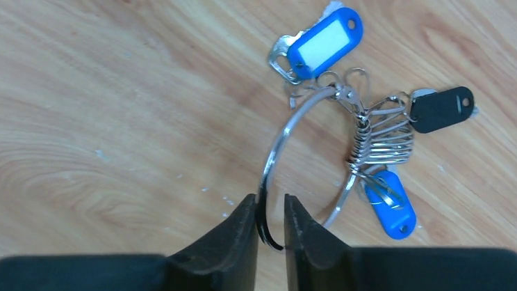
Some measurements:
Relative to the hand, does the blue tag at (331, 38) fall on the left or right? right
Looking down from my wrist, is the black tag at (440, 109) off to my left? no
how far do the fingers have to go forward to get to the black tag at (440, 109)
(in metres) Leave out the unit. 0.058
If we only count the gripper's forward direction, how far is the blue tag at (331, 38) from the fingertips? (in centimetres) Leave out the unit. 6.5
